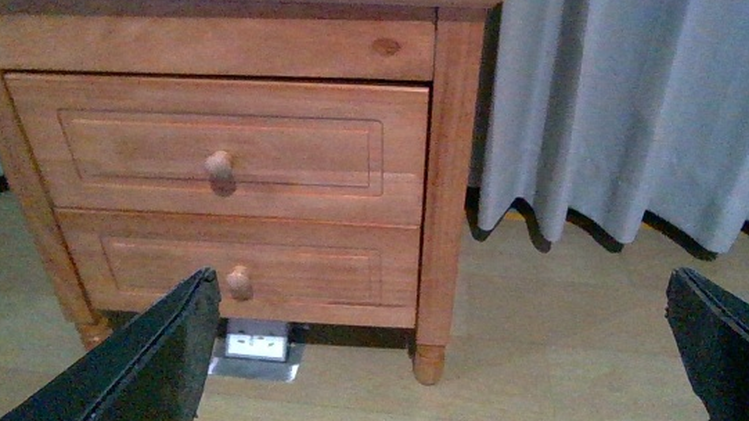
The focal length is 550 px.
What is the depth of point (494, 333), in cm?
77.6
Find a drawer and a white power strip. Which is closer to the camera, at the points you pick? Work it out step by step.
Drawer: at (316, 151), depth: about 51.4 cm
White power strip: at (251, 338), depth: about 71.7 cm
Depths: 51.4 < 71.7
Closer: drawer
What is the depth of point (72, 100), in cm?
50.3
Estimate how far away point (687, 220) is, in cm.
91.3
